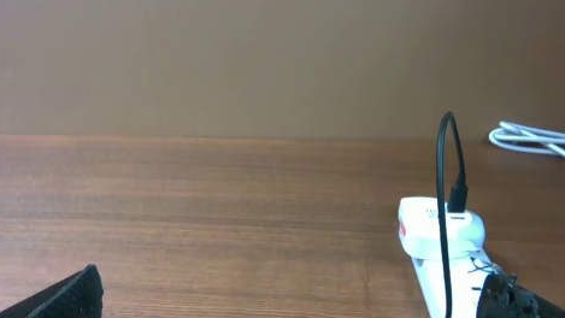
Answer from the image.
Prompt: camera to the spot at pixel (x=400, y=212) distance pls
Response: Somewhere near 41.0 cm.

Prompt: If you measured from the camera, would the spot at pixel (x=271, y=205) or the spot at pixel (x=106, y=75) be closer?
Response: Closer: the spot at pixel (x=271, y=205)

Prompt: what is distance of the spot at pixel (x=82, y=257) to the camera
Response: The spot at pixel (x=82, y=257) sits about 38.9 cm away.

